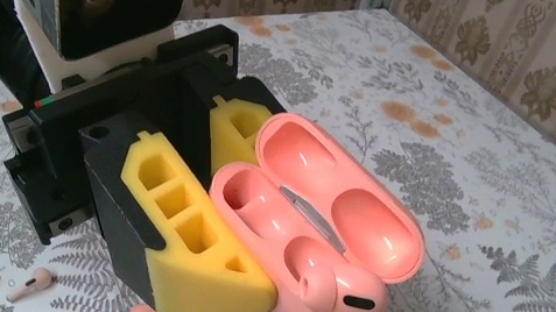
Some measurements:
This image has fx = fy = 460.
- The salmon-pink charging case at (x=322, y=226), length end to end?
- about 61 millimeters
- At what distance from the camera does the salmon-pink charging case at (x=322, y=226) appear?
- about 139 millimeters
- From this photo, how wide is the salmon-pink charging case at (x=322, y=226)?
- about 40 millimeters
- Depth reading at the earbud at (x=42, y=278)?
- about 332 millimeters
